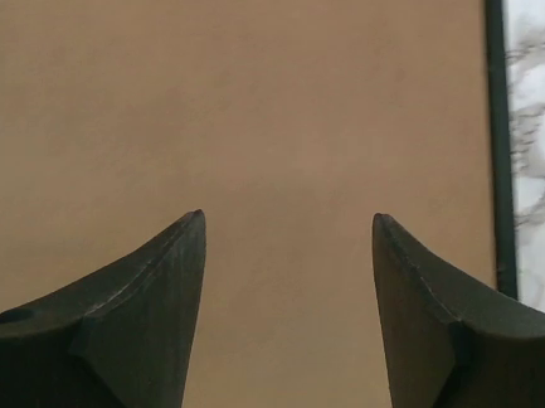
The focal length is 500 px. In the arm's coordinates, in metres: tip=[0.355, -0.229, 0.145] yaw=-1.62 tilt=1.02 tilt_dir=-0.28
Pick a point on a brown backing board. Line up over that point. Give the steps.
Brown backing board: pixel (151, 61)
Where the gripper would land: (218, 219)
Error right in the picture: about -0.037 m
Error up in the picture: about 0.082 m
Picture right, in the arm's axes = (cos(yaw), sin(yaw)) = (cos(-1.62), sin(-1.62)) = (-0.049, -0.999)
Picture up, in the arm's axes = (-sin(yaw), cos(yaw)) = (0.999, -0.049)
Move = error right * picture right + error up * picture up = -0.037 * (-0.049, -0.999) + 0.082 * (0.999, -0.049) = (0.084, 0.033) m
New position = tip + move = (0.355, -0.229) + (0.084, 0.033) = (0.439, -0.196) m
Distance to move = sqrt(0.084^2 + 0.033^2) = 0.090 m
Lined up to begin with (within 0.02 m)? 0.090 >= 0.02, so no
